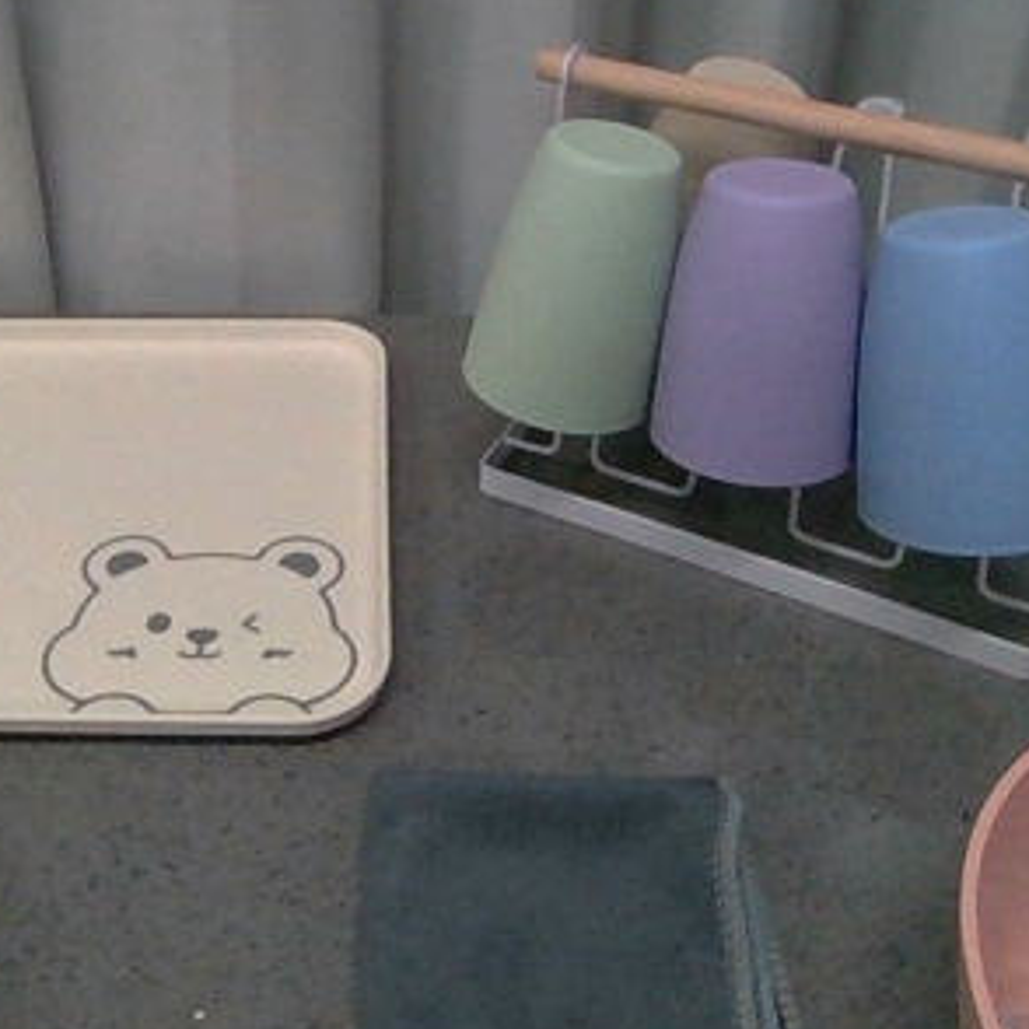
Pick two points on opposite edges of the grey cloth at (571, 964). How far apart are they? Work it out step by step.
True size ≈ 11.9 cm
Edge pixels: (362, 964), (778, 964)
Size in the image = 778 − 362 = 416 px
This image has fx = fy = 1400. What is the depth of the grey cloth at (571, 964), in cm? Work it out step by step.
Distance from the camera = focal length × true size ÷ size in the image = 1400 × 11.9 ÷ 416 = 40.0 cm
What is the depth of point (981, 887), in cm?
32.8
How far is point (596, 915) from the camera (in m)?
0.41
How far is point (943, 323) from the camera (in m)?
0.47
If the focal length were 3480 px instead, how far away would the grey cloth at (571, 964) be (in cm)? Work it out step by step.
Distance from the camera = focal length × true size ÷ size in the image = 3480 × 11.9 ÷ 416 = 99.5 cm
